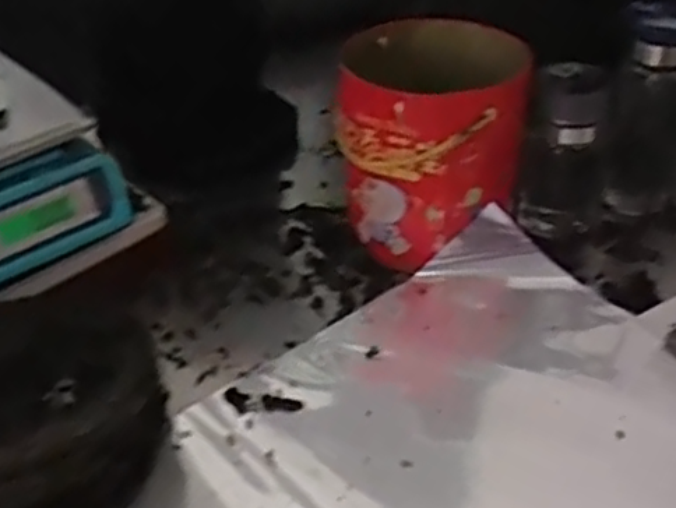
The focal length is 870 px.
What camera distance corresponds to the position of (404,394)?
0.706 metres

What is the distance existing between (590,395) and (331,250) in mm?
323

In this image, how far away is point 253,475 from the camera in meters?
0.635

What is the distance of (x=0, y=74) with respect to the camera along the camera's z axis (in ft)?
2.667

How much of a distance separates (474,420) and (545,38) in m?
0.546

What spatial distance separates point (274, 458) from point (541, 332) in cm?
27.6

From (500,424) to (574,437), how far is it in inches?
2.27

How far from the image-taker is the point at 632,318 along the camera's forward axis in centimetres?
77.7

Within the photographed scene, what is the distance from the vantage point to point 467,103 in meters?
0.755

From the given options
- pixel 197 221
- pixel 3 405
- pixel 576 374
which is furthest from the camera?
pixel 197 221

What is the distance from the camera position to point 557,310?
789 mm

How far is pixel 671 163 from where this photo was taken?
1040mm

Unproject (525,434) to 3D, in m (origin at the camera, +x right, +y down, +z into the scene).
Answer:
(0.146, 0.141, 0.670)

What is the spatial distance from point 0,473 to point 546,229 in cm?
58.1

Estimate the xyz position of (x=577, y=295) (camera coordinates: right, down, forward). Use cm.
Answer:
(22.1, 3.8, 79.5)

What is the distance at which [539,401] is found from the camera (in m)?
0.694

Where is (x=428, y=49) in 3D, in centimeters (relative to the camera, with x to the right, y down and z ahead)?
(9.4, -21.4, 91.4)

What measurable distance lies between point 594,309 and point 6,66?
0.581 meters

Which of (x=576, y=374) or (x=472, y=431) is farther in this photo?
(x=576, y=374)

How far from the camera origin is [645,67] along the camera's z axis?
0.883 metres

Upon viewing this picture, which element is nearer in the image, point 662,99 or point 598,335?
point 598,335

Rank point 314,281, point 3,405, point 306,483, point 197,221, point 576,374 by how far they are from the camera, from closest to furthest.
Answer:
point 3,405
point 306,483
point 576,374
point 314,281
point 197,221

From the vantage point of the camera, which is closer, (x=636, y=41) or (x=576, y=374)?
(x=576, y=374)
